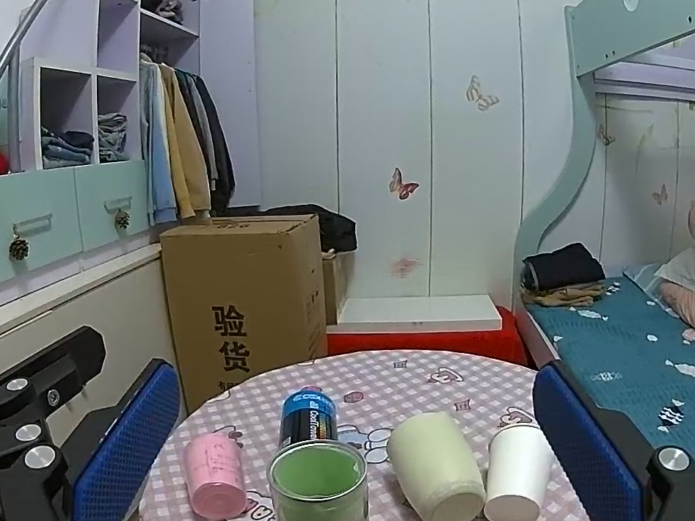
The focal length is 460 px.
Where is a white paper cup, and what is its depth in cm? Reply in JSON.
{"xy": [515, 477], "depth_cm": 34.5}
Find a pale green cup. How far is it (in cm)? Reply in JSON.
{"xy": [436, 470], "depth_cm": 35.8}
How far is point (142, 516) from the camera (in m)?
0.362
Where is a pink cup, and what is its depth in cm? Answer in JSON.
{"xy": [216, 466], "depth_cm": 37.7}
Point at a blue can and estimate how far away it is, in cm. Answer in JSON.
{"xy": [310, 418], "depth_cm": 45.3}
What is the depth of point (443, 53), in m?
1.771
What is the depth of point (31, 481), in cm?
5.9
